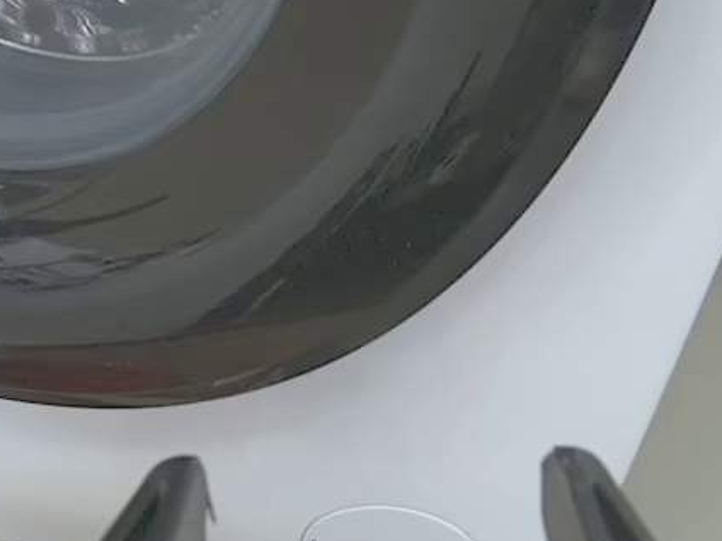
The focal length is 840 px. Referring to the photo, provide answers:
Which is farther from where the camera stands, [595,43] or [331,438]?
[331,438]

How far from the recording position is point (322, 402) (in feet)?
1.243

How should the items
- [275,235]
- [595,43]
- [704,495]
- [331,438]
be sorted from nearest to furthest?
1. [595,43]
2. [275,235]
3. [331,438]
4. [704,495]

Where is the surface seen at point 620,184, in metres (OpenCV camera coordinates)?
(0.089, -0.028, 0.286)

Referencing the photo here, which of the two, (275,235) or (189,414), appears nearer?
(275,235)

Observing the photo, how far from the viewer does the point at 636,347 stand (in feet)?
1.092

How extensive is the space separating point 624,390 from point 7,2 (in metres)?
0.285

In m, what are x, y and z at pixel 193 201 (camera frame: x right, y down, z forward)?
(-0.058, -0.023, 0.289)

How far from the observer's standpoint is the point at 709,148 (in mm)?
273

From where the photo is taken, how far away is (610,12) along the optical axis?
206 mm

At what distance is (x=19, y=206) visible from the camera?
31.2 cm

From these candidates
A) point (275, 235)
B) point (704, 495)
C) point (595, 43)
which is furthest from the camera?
point (704, 495)

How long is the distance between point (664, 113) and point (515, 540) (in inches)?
10.04

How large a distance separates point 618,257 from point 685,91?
67mm

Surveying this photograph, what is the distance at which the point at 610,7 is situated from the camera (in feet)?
0.676

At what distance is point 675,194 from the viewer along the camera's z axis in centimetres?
28.5

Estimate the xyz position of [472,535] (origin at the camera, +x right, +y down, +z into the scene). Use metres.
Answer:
(0.060, 0.143, 0.436)

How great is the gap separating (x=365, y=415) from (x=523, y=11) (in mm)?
218

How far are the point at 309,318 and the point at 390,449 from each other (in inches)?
4.99

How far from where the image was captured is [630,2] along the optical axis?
0.205m

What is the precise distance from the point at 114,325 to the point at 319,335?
83mm

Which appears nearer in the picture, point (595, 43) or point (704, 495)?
point (595, 43)

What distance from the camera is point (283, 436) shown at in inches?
15.75
